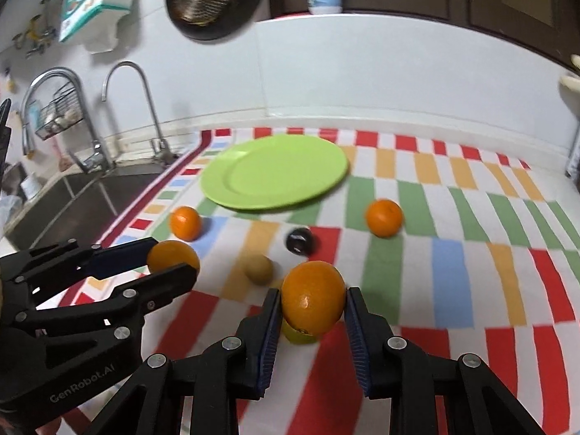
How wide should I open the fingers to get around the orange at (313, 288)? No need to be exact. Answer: 27 mm
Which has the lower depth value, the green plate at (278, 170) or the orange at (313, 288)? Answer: the orange
